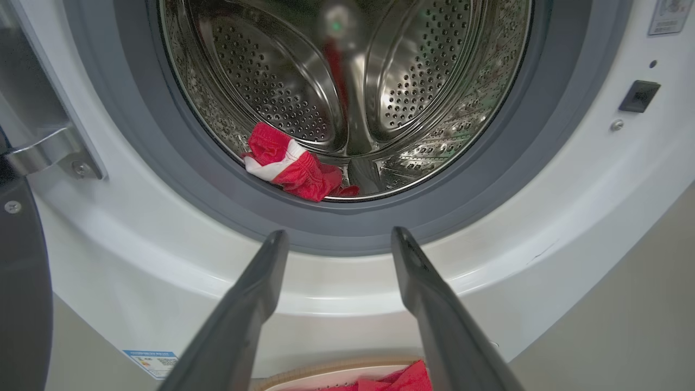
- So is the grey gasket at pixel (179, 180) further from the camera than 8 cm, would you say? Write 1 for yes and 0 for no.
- 1
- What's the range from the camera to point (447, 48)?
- about 45.7 cm
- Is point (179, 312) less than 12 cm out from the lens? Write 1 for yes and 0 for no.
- 0
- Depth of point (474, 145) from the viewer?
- about 26.5 cm
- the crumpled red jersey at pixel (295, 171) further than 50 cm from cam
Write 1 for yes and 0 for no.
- 0
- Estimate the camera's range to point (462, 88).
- about 47.9 cm
